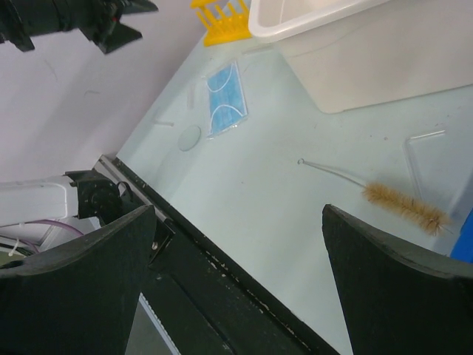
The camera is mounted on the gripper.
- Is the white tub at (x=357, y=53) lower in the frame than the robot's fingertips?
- no
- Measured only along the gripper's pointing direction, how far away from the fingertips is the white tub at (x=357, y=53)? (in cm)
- 22.8 centimeters
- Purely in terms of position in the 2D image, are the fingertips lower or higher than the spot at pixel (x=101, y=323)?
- higher
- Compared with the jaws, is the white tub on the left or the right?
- right
